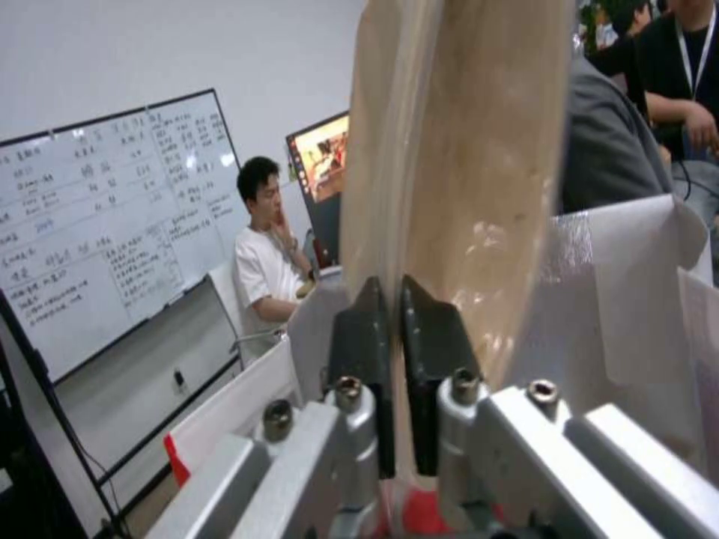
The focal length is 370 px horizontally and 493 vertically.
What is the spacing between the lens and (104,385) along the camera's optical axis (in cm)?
214.1

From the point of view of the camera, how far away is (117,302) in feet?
6.727

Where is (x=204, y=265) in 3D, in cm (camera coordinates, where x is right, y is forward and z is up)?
(-104.2, 246.5, 4.0)

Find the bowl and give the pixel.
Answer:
(464, 187)

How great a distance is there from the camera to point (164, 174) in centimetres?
229.5

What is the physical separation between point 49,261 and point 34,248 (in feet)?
0.246

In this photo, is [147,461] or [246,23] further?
[246,23]

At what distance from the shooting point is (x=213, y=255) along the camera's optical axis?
251.3cm

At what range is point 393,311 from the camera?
0.437ft

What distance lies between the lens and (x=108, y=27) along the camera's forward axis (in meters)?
2.184

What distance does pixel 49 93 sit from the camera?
1.964 m

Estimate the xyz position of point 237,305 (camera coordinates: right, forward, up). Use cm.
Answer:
(-59.3, 178.8, -11.7)

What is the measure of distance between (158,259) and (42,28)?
108.7 centimetres

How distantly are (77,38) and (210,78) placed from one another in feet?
2.540

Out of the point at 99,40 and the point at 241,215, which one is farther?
the point at 241,215

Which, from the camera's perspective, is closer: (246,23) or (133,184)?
(133,184)

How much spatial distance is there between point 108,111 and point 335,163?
1.675m

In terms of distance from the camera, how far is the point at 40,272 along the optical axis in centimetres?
179.9
